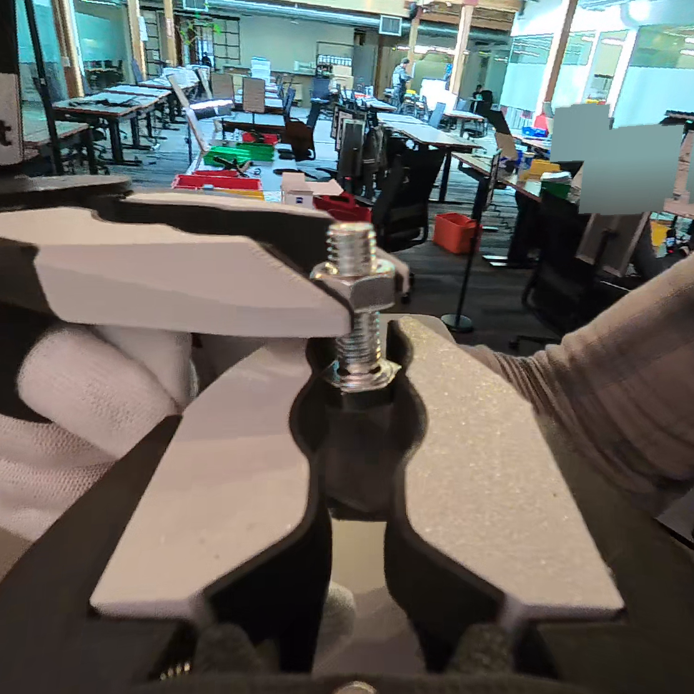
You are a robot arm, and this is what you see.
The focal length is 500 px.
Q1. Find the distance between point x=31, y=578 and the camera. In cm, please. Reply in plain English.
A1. The z-distance from the camera to point x=31, y=578 is 6.5 cm.

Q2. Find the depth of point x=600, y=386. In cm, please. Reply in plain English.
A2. The estimated depth of point x=600, y=386 from the camera is 30.5 cm.

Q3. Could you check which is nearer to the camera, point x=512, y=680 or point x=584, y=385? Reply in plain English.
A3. Looking at point x=512, y=680 and point x=584, y=385, what sits nearer the lens is point x=512, y=680.

